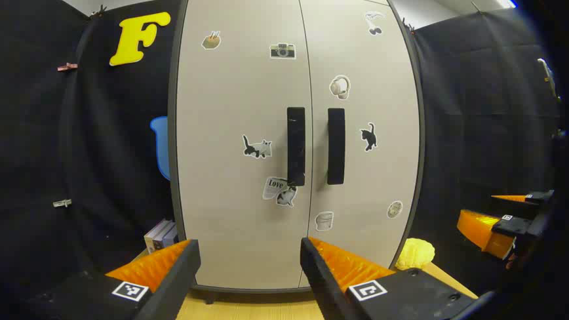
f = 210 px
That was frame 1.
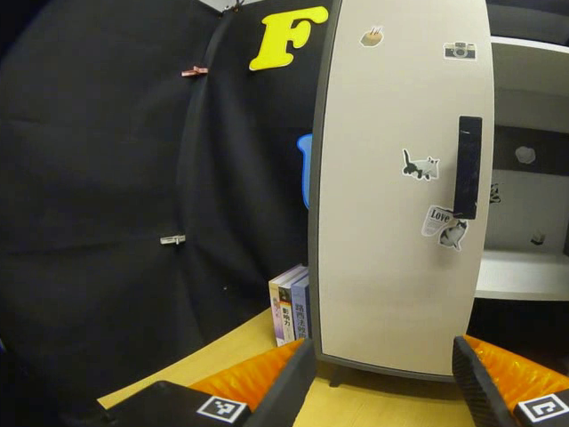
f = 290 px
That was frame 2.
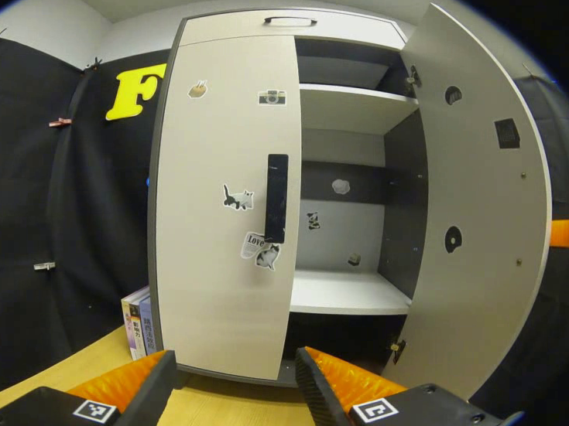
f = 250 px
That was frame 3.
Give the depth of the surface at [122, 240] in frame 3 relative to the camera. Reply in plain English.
It's about 78.4 centimeters away.

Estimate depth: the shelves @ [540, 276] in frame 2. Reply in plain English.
That's 33.7 centimeters.

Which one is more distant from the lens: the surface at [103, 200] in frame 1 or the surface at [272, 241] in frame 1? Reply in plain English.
The farther one is the surface at [103, 200] in frame 1.

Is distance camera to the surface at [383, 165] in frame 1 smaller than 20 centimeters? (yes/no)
no

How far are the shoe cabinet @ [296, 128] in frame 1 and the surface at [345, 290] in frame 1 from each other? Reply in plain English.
I get 28.7 centimeters.

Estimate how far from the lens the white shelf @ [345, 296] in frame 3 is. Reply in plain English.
Estimated at 46.9 centimeters.

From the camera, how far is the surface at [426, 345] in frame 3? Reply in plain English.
Estimated at 31.6 centimeters.

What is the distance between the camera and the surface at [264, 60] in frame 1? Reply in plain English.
Looks like 34.9 centimeters.

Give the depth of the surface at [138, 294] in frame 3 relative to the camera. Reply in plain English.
It's 56.0 centimeters away.

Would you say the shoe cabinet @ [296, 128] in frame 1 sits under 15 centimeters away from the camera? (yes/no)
no

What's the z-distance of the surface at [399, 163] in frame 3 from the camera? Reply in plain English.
The camera is 57.1 centimeters from the surface at [399, 163] in frame 3.

